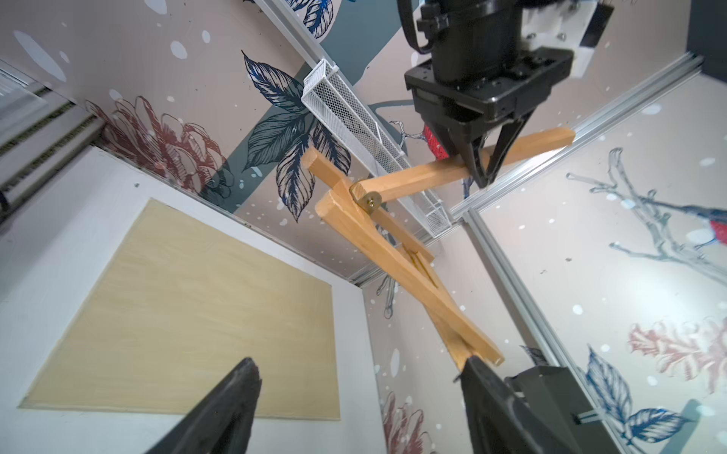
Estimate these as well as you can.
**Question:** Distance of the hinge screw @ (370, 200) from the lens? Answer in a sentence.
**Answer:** It's about 8.0 inches away.

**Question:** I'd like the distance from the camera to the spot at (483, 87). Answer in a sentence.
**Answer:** The spot at (483, 87) sits about 6.3 inches away.

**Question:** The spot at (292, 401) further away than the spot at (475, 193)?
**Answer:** no

